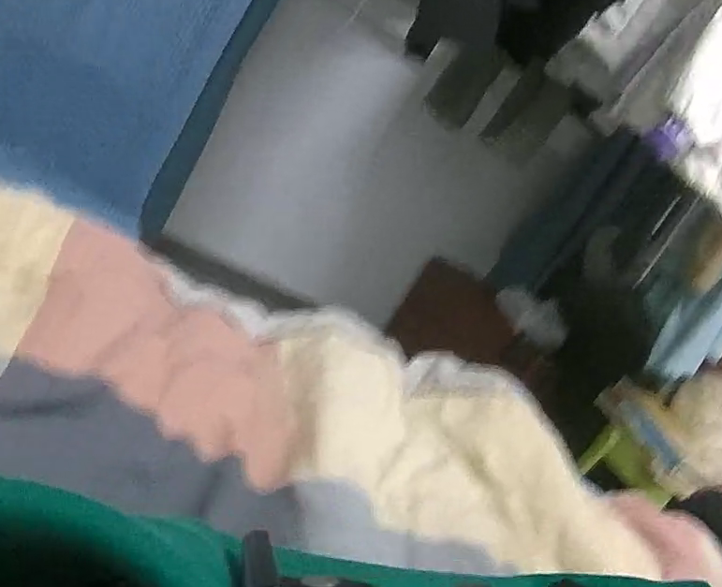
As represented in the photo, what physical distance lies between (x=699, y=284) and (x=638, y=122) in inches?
17.53

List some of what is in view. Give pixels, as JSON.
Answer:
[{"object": "dark green garment", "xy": [42, 536]}]

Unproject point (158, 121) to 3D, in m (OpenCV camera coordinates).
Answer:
(-0.294, -0.265, 1.001)

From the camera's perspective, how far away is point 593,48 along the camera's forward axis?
58.32 inches

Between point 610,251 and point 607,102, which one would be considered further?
point 610,251

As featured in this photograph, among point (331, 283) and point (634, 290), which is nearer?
point (634, 290)

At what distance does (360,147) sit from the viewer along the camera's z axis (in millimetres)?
2267

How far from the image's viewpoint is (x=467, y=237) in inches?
96.42

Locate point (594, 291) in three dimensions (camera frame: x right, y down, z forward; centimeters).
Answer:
(73.9, -2.2, 212.4)

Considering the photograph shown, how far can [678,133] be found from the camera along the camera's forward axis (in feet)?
4.112

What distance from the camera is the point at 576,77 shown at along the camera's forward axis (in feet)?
5.441

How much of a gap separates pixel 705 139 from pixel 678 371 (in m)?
0.647

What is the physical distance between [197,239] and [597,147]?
1403mm

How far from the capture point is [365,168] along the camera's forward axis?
90.46 inches

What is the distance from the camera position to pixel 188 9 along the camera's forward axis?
0.964 metres

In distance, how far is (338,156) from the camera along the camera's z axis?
2.267 m

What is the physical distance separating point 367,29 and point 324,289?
896 mm

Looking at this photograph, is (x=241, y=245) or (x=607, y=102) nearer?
(x=607, y=102)
